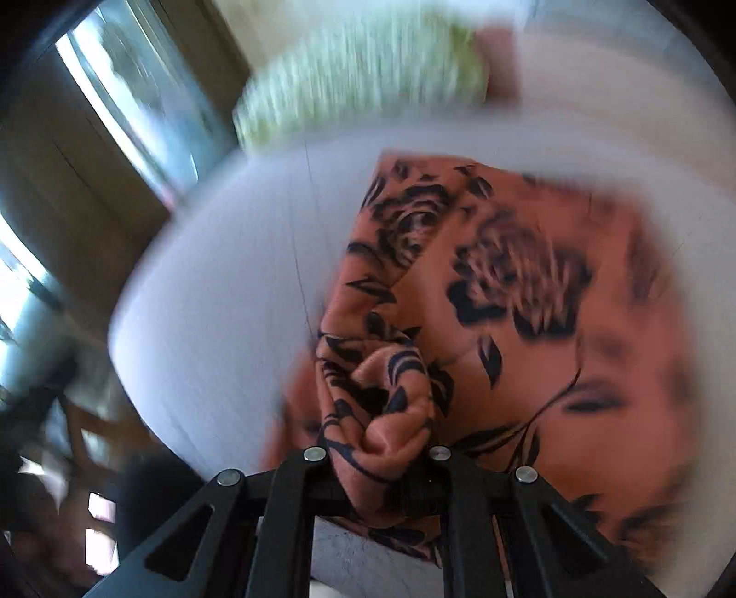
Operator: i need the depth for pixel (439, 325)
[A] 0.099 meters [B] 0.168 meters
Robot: [B] 0.168 meters
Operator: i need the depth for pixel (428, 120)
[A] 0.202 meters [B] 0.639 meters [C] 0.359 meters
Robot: [C] 0.359 meters
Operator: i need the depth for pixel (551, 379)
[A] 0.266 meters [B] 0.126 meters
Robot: [B] 0.126 meters
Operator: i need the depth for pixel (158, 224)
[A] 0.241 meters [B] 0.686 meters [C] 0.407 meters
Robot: [B] 0.686 meters
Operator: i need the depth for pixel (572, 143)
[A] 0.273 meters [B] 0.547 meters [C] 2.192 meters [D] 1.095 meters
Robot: [A] 0.273 meters
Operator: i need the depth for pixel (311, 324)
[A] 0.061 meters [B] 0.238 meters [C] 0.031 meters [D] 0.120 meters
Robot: [B] 0.238 meters
